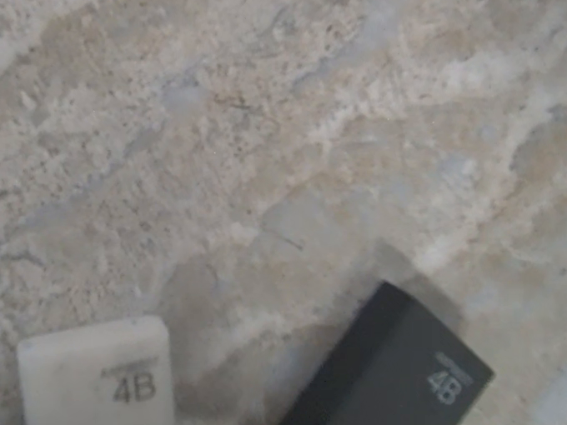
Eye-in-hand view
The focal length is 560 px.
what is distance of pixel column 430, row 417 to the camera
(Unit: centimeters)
~11.8 centimeters
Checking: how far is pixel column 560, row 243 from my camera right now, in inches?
~5.4 inches
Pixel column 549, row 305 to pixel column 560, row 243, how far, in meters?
~0.012 meters
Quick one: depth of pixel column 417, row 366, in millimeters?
~114 millimeters
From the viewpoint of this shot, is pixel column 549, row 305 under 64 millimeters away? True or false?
False
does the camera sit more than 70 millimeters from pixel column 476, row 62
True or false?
True
